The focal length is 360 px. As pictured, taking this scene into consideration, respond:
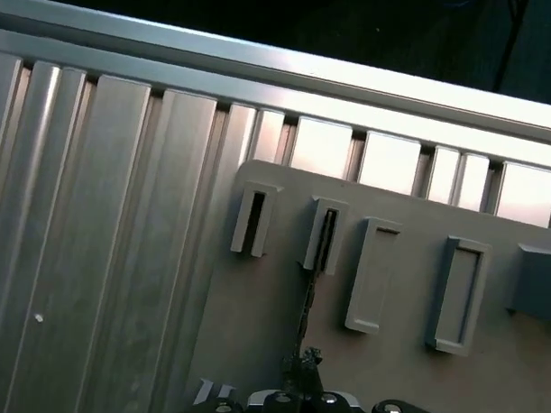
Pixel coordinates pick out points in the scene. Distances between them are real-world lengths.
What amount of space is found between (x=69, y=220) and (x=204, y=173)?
0.08 m

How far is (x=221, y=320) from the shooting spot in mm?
193

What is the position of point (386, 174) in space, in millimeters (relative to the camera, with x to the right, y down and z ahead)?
(62, -18, 201)

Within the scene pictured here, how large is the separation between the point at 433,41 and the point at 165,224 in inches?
43.12

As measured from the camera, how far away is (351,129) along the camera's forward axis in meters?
0.20

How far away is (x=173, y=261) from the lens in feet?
0.65

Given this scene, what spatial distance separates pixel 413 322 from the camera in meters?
0.19

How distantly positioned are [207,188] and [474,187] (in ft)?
0.49

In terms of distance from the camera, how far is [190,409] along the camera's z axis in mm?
106

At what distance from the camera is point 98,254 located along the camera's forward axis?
0.20m

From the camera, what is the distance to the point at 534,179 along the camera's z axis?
0.20m

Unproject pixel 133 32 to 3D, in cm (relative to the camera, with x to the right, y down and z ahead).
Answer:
(-8.1, -9.9, 20.2)

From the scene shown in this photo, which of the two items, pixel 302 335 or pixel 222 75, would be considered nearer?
pixel 302 335

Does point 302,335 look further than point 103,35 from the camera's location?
No

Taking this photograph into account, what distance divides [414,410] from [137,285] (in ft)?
0.49

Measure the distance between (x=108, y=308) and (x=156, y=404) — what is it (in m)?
0.06

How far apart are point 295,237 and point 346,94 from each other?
86 mm

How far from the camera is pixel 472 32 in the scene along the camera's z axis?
104.0cm

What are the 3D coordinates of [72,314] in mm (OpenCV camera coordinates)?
(-114, 61, 197)

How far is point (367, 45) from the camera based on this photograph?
1.03 m
